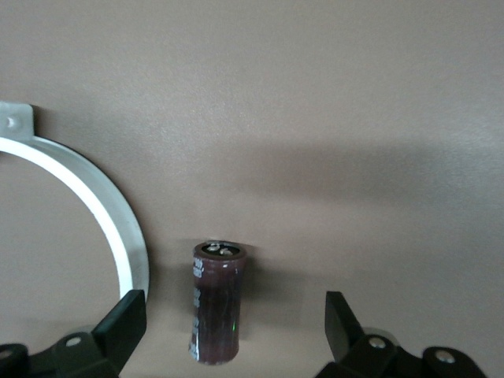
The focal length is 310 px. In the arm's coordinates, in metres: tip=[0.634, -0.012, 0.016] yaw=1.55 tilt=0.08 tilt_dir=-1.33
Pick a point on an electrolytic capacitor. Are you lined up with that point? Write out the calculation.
Electrolytic capacitor: at (218, 303)
Where the gripper would land: (235, 307)
Gap right in the image ≈ -0.008 m
Gap up in the image ≈ 0.004 m
Image right, in the arm's axes = (cos(yaw), sin(yaw)) = (cos(1.55), sin(1.55)) = (0.021, 1.000)
Image up, in the arm's axes = (-sin(yaw), cos(yaw)) = (-1.000, 0.021)
Move = gap right × image right + gap up × image up = -0.008 × (0.021, 1.000) + 0.004 × (-1.000, 0.021) = (-0.004, -0.008) m
New position = tip + move = (0.634, -0.012) + (-0.004, -0.008) = (0.630, -0.020) m
Length of the move = √((-0.004)² + (-0.008)²) = 0.009 m
Lined up (within 0.02 m)? 0.009 < 0.02, so yes
